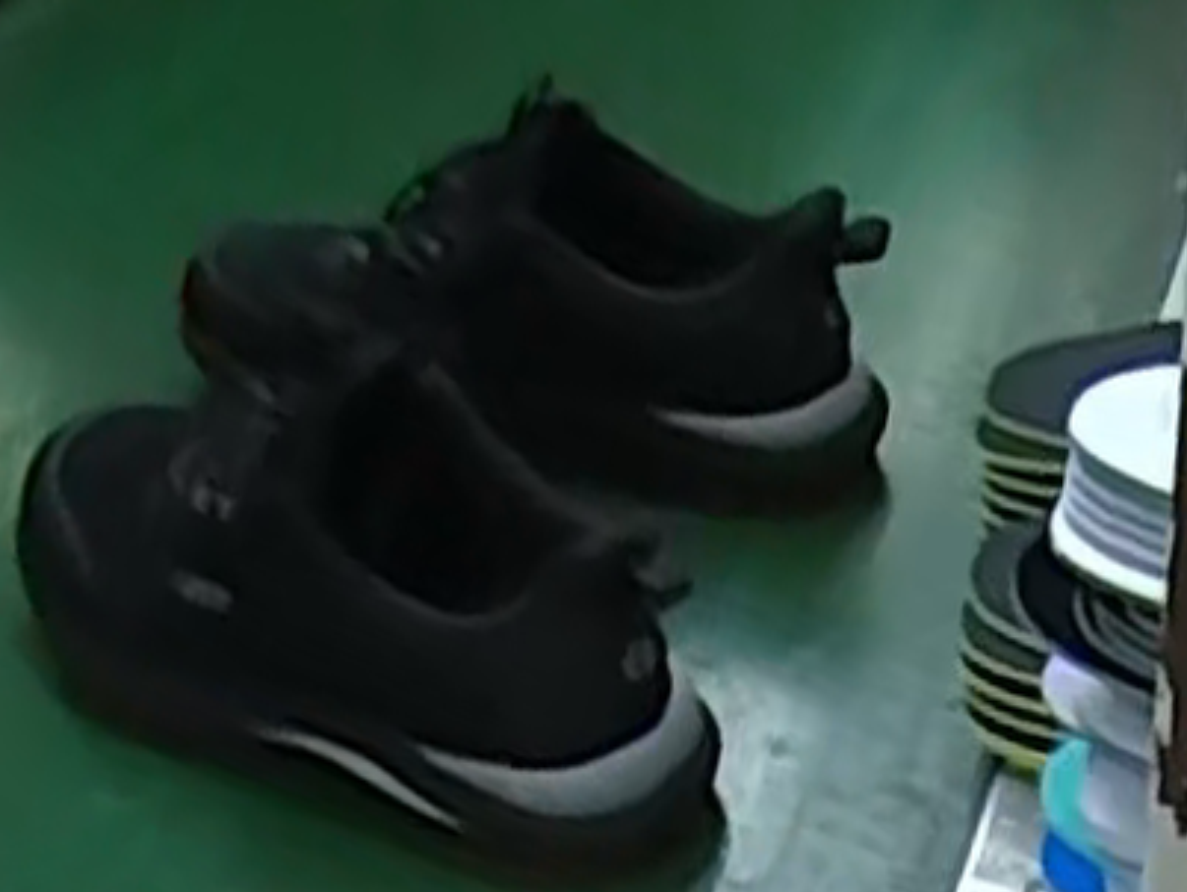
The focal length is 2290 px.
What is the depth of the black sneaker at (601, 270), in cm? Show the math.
Opposite edges: (382, 212), (890, 404)
True size across the line of sight ~ 23.6 cm
Size in pixels = sqrt((890 - 382)**2 + (404 - 212)**2) = 543 px
Depth = focal length * true size / size in pixels = 2290 * 23.6 / 543 = 99.5 cm
